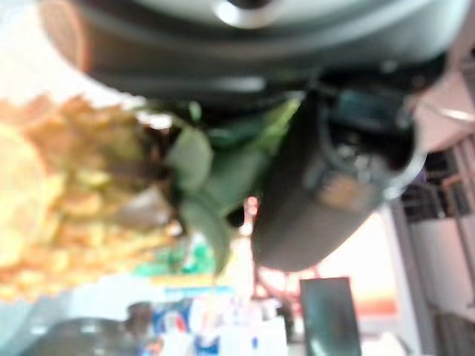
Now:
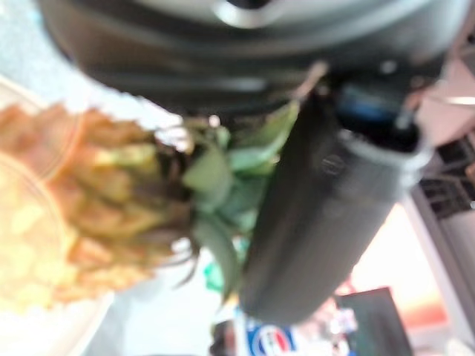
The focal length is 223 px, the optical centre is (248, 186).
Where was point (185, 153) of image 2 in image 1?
moved
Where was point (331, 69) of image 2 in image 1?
on the gripper
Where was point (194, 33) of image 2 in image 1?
on the gripper
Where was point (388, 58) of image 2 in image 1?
on the gripper
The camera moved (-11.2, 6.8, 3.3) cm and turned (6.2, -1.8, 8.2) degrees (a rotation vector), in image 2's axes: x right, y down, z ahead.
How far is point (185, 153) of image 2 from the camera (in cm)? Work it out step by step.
Same point in image 1: it moved, so can't triangulate
Estimated depth ≈ 10.2 cm
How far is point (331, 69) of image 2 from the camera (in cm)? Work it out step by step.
Same point in image 1: it moves with the camera, so can't triangulate
Estimated depth ≈ 4.9 cm
